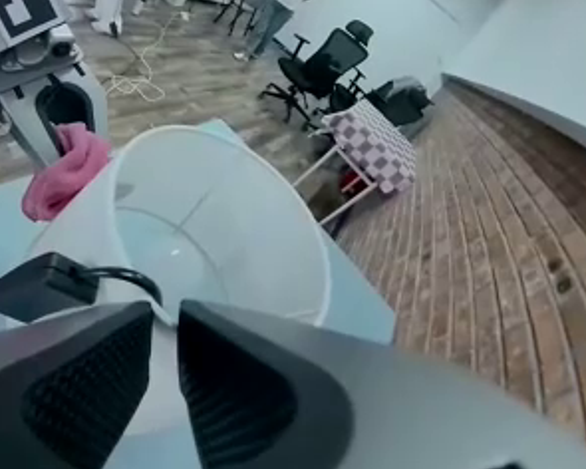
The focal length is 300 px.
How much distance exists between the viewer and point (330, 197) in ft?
8.982

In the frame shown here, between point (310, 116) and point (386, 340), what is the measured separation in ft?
9.903

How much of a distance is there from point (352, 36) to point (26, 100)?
128.18 inches

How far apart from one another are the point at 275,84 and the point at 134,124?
1946mm

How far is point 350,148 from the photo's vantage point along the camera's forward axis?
6.365 ft

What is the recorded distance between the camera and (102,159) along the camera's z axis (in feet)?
0.610

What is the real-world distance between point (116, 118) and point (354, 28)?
2.487 m

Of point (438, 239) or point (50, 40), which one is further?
point (438, 239)

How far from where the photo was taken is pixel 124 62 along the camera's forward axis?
5.802 feet

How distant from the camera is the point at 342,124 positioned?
6.158 ft

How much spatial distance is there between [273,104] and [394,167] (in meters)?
1.667

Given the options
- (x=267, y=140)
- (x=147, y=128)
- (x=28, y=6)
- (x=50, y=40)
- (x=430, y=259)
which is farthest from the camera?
(x=267, y=140)

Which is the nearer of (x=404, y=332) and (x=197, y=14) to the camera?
(x=404, y=332)

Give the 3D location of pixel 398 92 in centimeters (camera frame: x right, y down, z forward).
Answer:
(123.7, -145.0, 319.1)

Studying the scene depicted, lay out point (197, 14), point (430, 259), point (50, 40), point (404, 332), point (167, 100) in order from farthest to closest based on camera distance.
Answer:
point (197, 14), point (167, 100), point (430, 259), point (404, 332), point (50, 40)

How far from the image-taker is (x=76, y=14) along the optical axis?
5.313ft

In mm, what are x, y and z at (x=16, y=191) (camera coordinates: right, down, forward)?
(-445, -44, 351)

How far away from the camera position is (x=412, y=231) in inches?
55.20

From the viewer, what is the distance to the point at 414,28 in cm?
359.1

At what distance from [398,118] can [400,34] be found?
5.743 ft

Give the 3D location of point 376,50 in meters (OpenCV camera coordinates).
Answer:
(1.341, -2.426, 3.886)

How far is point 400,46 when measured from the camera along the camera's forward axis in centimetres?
376.3

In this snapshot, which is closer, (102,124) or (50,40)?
(50,40)
